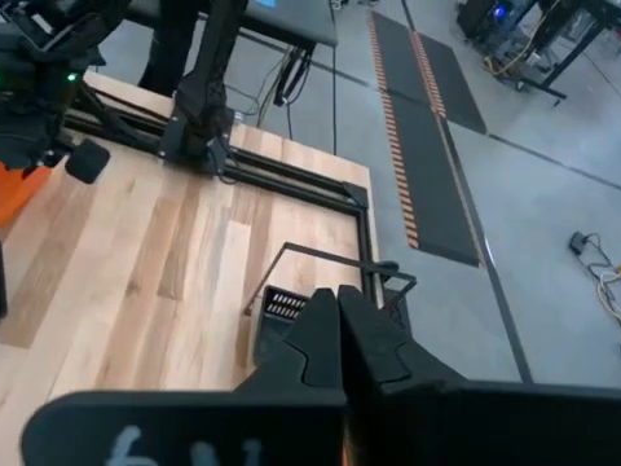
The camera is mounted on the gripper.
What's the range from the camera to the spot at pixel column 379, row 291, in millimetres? 798
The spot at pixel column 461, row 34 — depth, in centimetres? 485.4
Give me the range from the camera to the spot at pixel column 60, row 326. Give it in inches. 21.1
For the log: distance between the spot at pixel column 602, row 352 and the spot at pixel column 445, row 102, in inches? 85.8
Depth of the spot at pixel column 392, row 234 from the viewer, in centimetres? 225.9
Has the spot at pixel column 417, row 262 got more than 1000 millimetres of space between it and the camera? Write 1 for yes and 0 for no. 1
